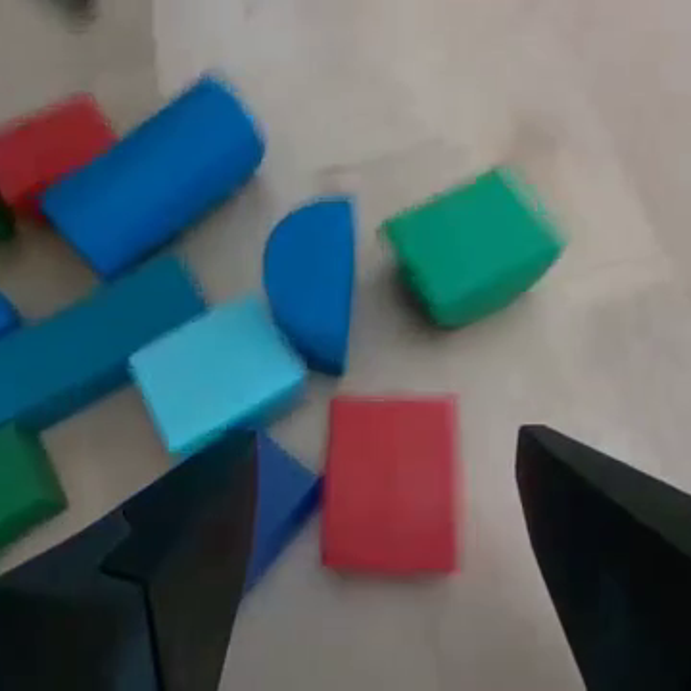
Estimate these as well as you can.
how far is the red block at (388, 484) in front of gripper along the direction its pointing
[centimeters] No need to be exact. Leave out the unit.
2
